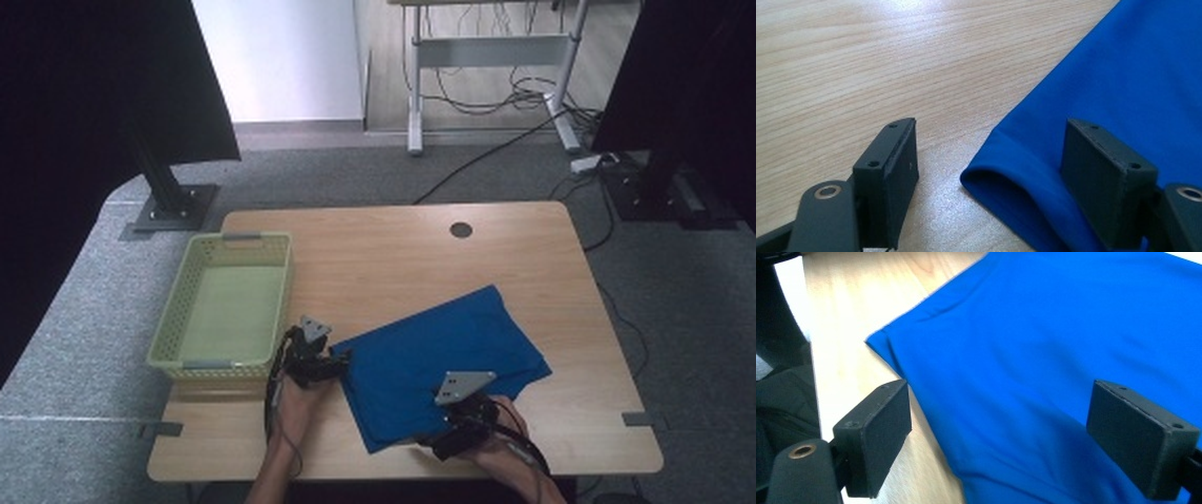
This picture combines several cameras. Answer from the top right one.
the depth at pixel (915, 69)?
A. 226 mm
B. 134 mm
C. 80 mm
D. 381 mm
B.
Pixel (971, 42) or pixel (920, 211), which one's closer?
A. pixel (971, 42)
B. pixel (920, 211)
B.
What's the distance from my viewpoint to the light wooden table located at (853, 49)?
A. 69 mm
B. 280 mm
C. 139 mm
C.
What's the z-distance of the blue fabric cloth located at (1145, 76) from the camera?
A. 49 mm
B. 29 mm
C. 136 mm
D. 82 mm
C.
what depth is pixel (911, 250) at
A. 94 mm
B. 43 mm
A.
